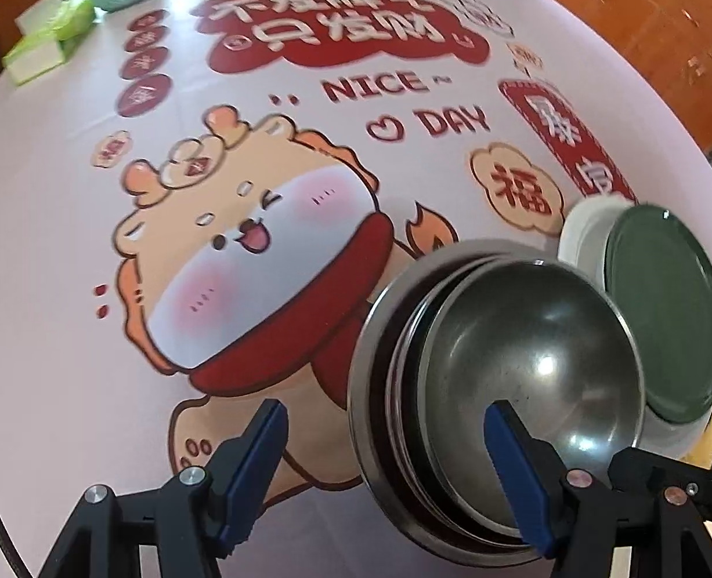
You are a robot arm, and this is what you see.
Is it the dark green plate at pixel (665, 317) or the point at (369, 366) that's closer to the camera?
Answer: the point at (369, 366)
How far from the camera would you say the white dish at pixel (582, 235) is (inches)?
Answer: 8.7 inches
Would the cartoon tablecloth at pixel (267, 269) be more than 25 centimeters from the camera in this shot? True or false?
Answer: false
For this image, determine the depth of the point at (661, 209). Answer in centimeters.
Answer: 21.0 centimeters
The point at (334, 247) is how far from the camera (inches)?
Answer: 8.2 inches
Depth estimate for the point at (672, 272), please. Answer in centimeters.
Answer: 20.1 centimeters
